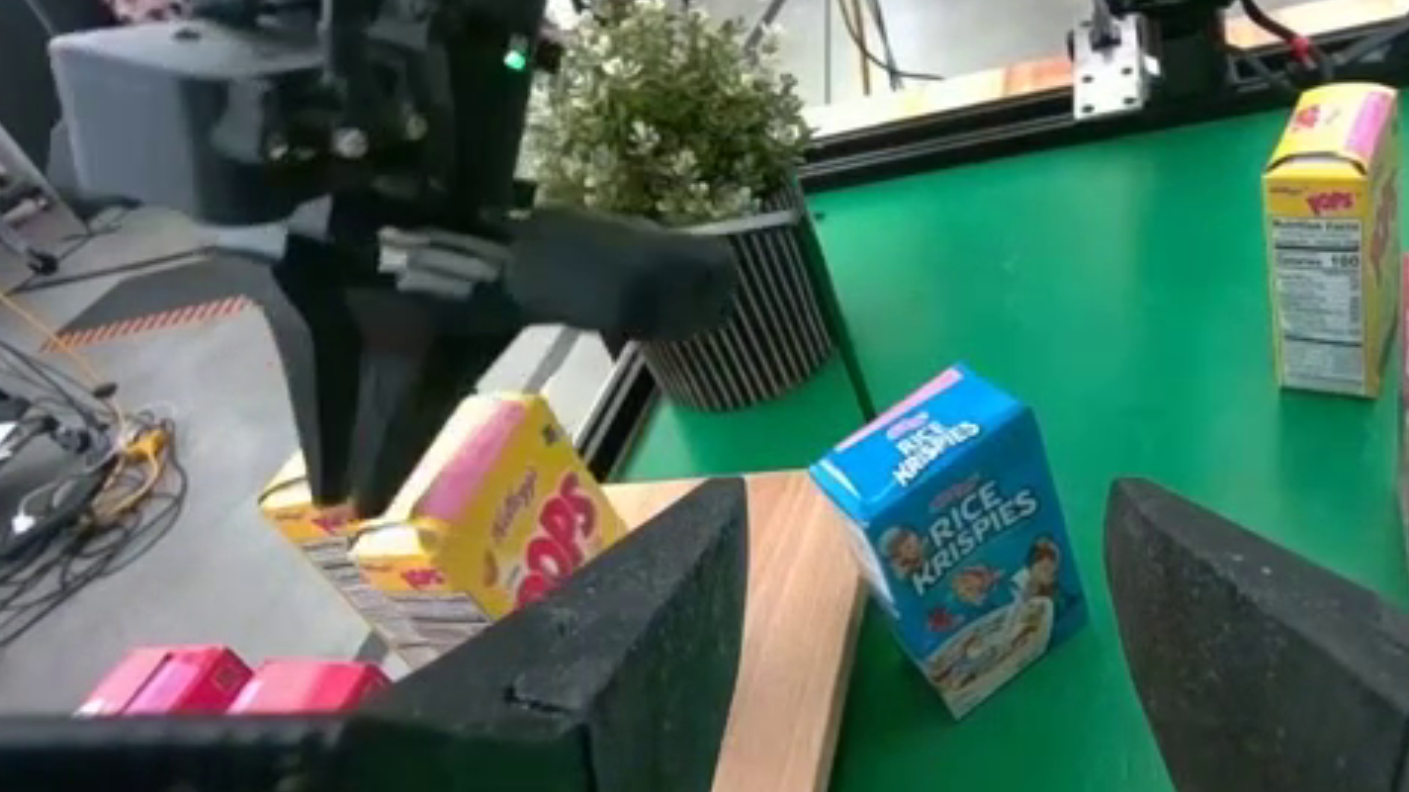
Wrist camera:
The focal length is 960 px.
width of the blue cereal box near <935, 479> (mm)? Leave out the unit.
75
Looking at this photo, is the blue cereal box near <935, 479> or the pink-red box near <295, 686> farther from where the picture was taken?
blue cereal box
